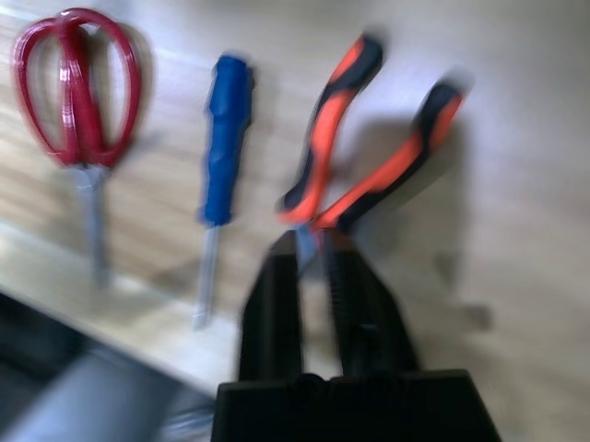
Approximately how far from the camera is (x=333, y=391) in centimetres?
6.5

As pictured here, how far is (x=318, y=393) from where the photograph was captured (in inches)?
2.56

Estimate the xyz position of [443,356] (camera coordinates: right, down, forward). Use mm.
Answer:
(84, 75, 198)

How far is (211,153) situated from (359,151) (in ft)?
0.266

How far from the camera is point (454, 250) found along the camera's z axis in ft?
0.609

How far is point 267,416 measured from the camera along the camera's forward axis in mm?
62

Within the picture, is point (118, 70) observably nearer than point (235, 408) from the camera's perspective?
No

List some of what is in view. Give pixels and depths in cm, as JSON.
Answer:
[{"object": "blue screwdriver", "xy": [224, 137], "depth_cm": 19.9}]

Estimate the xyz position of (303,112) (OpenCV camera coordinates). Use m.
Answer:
(0.007, -0.058, 0.194)

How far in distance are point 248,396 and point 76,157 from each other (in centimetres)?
23.1

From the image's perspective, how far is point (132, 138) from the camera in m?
0.228

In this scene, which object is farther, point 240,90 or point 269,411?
point 240,90

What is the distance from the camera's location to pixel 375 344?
81mm

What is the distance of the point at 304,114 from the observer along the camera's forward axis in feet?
0.635

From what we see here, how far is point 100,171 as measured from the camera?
236mm

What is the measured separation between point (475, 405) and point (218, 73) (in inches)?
7.31

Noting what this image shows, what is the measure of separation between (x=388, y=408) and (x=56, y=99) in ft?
0.912
